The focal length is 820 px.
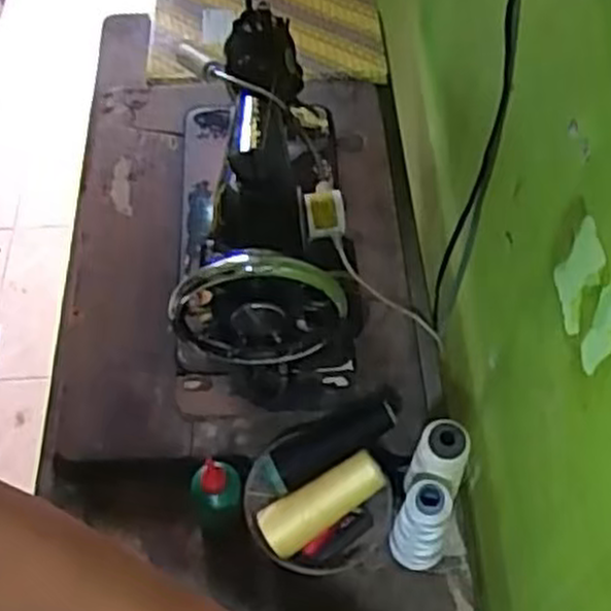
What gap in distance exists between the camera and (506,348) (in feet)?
2.436

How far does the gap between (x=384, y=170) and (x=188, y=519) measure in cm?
45.3

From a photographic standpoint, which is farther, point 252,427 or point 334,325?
point 252,427

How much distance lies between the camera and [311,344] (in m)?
0.697

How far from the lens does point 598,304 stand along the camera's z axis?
515mm

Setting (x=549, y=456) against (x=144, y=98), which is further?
(x=144, y=98)

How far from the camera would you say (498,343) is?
30.07 inches

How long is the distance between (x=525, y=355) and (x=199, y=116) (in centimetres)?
51.0

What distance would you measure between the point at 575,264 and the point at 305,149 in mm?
461

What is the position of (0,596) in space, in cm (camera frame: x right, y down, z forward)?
(-16.2, 15.4, 44.0)

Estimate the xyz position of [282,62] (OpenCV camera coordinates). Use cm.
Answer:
(-2.2, -24.1, 81.0)

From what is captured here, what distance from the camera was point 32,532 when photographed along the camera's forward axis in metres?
0.448

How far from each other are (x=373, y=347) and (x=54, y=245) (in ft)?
3.754

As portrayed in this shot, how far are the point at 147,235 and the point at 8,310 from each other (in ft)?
3.131

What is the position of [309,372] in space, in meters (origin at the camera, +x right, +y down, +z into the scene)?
(0.004, 0.065, 0.806)

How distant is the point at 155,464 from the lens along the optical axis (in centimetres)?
74.5

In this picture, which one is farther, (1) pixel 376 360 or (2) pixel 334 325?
(1) pixel 376 360

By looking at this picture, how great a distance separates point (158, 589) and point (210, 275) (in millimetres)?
235

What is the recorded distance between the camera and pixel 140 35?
1.080 m

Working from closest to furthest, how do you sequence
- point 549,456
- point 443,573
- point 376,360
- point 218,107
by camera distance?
1. point 549,456
2. point 443,573
3. point 376,360
4. point 218,107

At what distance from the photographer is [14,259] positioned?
1.758 metres

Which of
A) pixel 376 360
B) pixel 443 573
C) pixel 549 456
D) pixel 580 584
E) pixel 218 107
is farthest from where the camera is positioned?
pixel 218 107

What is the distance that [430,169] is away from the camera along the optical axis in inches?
42.59
